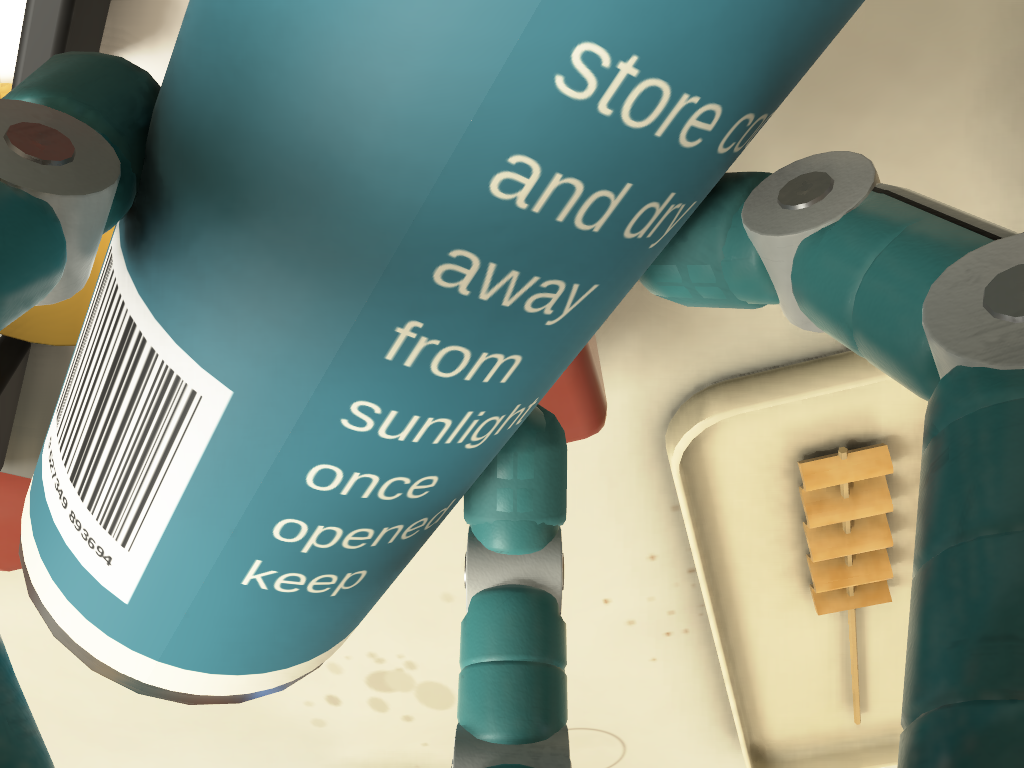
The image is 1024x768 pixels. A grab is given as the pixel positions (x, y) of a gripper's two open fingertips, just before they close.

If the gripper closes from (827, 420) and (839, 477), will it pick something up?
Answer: No

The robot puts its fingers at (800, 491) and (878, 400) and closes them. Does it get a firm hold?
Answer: No

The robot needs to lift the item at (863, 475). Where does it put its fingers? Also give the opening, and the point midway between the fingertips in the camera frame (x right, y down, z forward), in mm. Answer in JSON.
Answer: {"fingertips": [[773, 465], [903, 439]], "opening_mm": 58, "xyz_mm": [149, 31, 392]}

